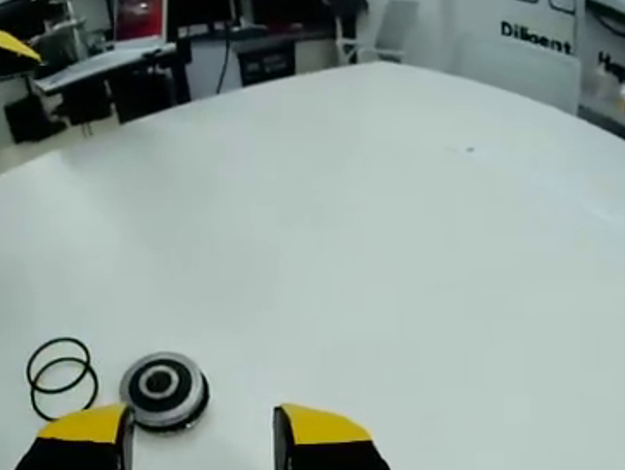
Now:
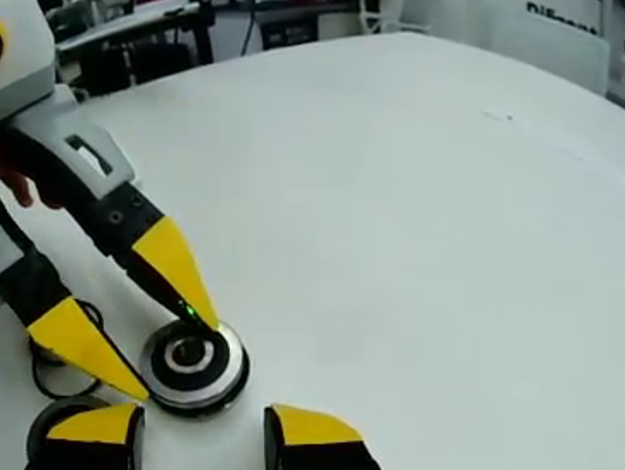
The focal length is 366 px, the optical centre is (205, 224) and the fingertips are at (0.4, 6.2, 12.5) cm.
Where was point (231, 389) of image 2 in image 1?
[194, 411]
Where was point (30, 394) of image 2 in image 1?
[28, 415]
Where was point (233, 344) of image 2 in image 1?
[195, 374]
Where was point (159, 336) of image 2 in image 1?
[136, 366]
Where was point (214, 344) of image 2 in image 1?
[179, 374]
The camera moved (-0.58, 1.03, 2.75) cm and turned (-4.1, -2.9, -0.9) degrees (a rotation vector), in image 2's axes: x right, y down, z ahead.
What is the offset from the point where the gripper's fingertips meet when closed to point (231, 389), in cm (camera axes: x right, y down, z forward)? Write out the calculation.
Same point in image 1: (194, 411)
Lens distortion: too large to triangulate
Depth ~ 12.4 cm
Right of the camera ~ 0.9 cm
Down from the camera ~ 6.0 cm
Offset = (right, down, depth) - fingertips = (0.9, 6.0, 12.4) - (0.4, 6.2, 12.5) = (0.5, -0.2, -0.1) cm
Between the fingers? yes
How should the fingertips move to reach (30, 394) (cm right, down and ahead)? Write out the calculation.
Same point in image 1: (28, 415)
Lens distortion: too large to triangulate
Depth ~ 14.7 cm
Right of the camera ~ -8.4 cm
Down from the camera ~ 8.2 cm
Offset = (right, down, depth) - fingertips = (-8.4, 8.2, 14.7) - (0.4, 6.2, 12.5) = (-8.8, 2.0, 2.2) cm
Between the fingers? no
